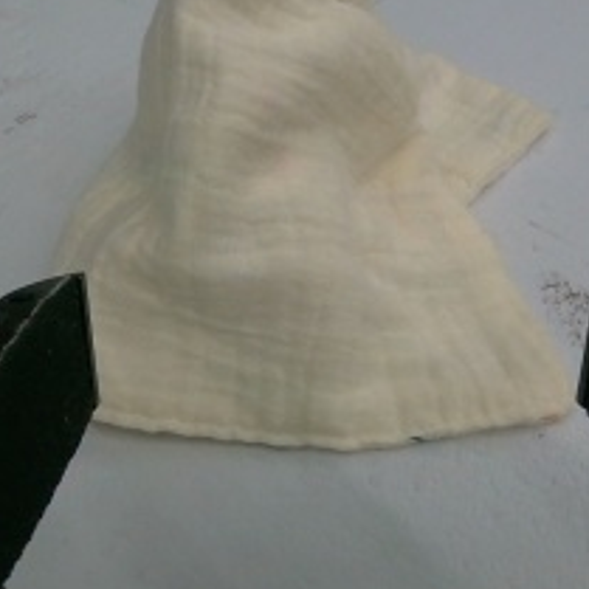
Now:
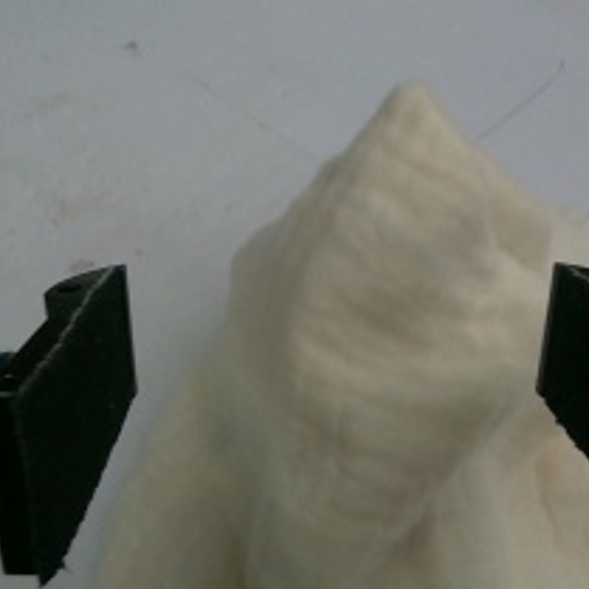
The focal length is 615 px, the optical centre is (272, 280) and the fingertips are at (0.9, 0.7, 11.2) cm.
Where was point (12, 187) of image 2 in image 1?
out of view
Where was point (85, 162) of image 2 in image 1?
[23, 53]
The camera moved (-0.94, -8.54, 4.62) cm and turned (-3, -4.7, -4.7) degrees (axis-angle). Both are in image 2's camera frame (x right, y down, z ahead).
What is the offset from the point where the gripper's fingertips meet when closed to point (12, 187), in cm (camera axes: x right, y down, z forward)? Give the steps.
Same point in image 1: out of view, so can't triangulate
Estimated depth ~ 24.4 cm
Right of the camera = (x - centre x) * depth / focal length = (12 - 272) * 24.4 / 615 = -10.3 cm
Down from the camera = (y - centre y) * depth / focal length = (187 - 280) * 24.4 / 615 = -3.7 cm
From the fingertips = (right, down, depth) - fingertips = (-10.3, -3.7, 24.4) - (0.9, 0.7, 11.2) = (-11.2, -4.4, 13.2) cm
Would the fingertips close on that exact spot? no
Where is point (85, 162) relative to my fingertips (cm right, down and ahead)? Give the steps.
Same point in image 1: (23, 53)
Lens distortion: small
With the camera's turn undone = (23, 53) rotated by (3, 4.7, 4.7) degrees = (96, 5)
Parallax in y = 5 - 162 = -157 px
Pixels from centre = 5 - 280 = -275 px
Depth = (focal length * move down - pixels from centre * move ahead) / parallax = (615 * (-8.54) - (-275) * 4.62) / (-157) = (-5252.1 - (-1270.5)) / (-157) = -3981.6 / (-157) = 25.4 cm
Right of the camera = (x - centre x) * depth / focal length = (85 - 272) * 25.4 / 615 = -7.7 cm
Down from the camera = (y - centre y) * depth / focal length = (162 - 280) * 25.4 / 615 = -4.9 cm
From the fingertips = (right, down, depth) - fingertips = (-7.7, -4.9, 25.4) - (0.9, 0.7, 11.2) = (-8.6, -5.6, 14.2) cm
Would the fingertips close on that exact spot? no
